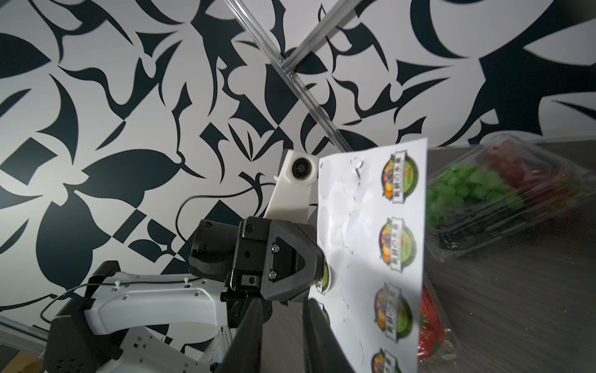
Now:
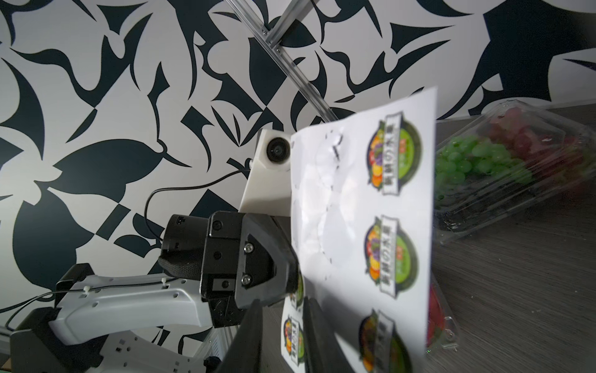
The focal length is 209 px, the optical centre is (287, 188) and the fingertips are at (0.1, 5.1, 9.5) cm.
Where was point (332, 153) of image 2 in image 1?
[355, 174]
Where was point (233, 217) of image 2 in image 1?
[261, 222]
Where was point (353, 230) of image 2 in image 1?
[370, 228]
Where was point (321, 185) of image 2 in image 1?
[345, 196]
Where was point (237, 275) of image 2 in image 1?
[264, 272]
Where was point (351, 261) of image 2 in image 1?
[369, 251]
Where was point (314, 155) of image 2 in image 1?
[340, 174]
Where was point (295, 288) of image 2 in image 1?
[322, 276]
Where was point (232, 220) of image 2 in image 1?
[261, 224]
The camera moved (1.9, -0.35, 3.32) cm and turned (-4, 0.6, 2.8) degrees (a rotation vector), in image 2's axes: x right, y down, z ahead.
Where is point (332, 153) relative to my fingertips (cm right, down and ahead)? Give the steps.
Same point in image 1: (355, 174)
Lens distortion: small
With the camera's turn undone = (355, 174) rotated by (4, -0.6, -2.8) degrees = (352, 156)
Disparity in x = 352 - 332 = 20 px
Pixels from centre = 352 - 287 = 65 px
Depth = (focal length * move right - pixels from centre * move ahead) / disparity = (209 * 1.9 - 65 * 3.32) / 20 = (397.1 - 215.8) / 20 = 181.3 / 20 = 9.1 cm
Right of the camera = (x - centre x) * depth / focal length = (332 - 287) * 9.1 / 209 = 2.0 cm
Down from the camera = (y - centre y) * depth / focal length = (153 - 188) * 9.1 / 209 = -1.5 cm
From the fingertips = (right, down, depth) - fingertips = (2.0, -1.5, 9.1) - (0.1, 5.1, 9.5) = (1.9, -6.6, -0.4) cm
Is that point where the fingertips would close? no
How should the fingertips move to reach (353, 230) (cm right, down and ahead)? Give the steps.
Same point in image 1: (370, 228)
Lens distortion: small
With the camera's turn undone = (370, 228) rotated by (4, -0.6, -2.8) degrees = (368, 209)
Disparity in y = 209 - 230 = -21 px
Pixels from centre = 209 - 188 = 21 px
Depth = (focal length * move down - pixels from centre * move ahead) / disparity = (209 * (-0.35) - 21 * 3.32) / (-21) = (-73.15 - 69.72) / (-21) = -142.87 / (-21) = 6.8 cm
Right of the camera = (x - centre x) * depth / focal length = (353 - 287) * 6.8 / 209 = 2.1 cm
Down from the camera = (y - centre y) * depth / focal length = (230 - 188) * 6.8 / 209 = 1.4 cm
From the fingertips = (right, down, depth) - fingertips = (2.1, 1.4, 6.8) - (0.1, 5.1, 9.5) = (2.0, -3.7, -2.7) cm
Is that point where the fingertips would close? no
